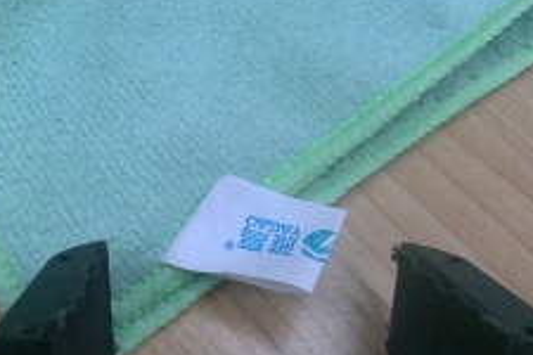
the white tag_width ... 1.9 cm
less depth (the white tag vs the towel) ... the white tag
